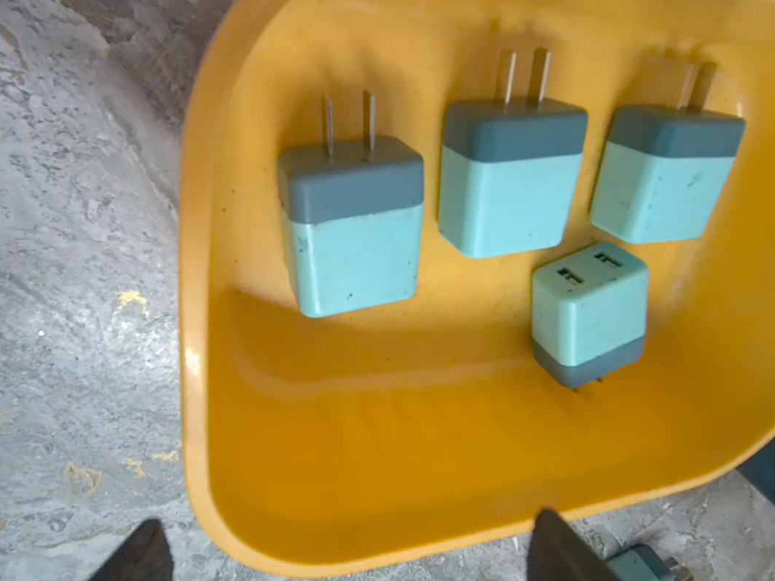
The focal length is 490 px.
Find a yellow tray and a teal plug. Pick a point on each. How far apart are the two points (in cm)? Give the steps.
Yellow tray: pixel (383, 432), depth ≈ 19.0 cm
Teal plug: pixel (349, 185), depth ≈ 13.9 cm
Gap in the image plane ≈ 8.4 cm
Depth gap = 19.0 − 13.9 = 5.1 cm
Total distance = √(gap in the image plane² + depth gap²) = √(8.4² + 5.1²) = 9.8 cm
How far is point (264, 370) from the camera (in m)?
0.186
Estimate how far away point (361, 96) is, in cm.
15.7
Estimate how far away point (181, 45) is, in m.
0.137
